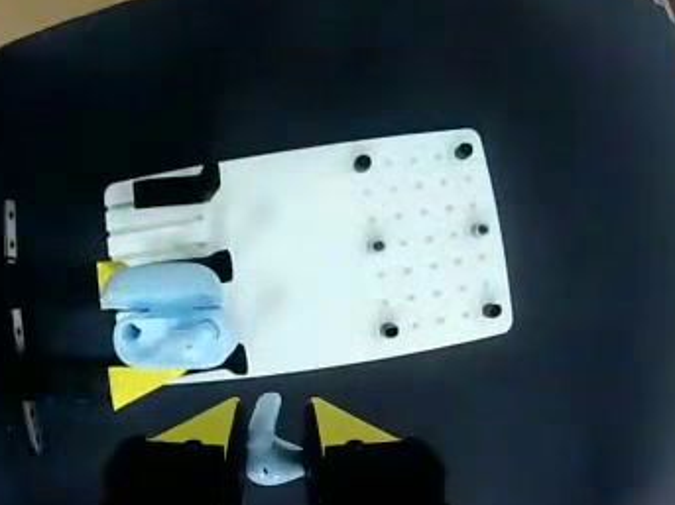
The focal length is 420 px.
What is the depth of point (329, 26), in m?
0.311
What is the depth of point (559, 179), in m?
0.292
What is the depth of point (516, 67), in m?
0.300
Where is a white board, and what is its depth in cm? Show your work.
Location: (300, 219)
Opposite edges: (290, 151), (324, 366)
Apparent size = √((324 - 290)² + (366 - 151)²) = 218 px
Actual size ≈ 15.7 cm
Depth = focal length × actual size / apparent size = 420 × 15.7 / 218 = 30.2 cm
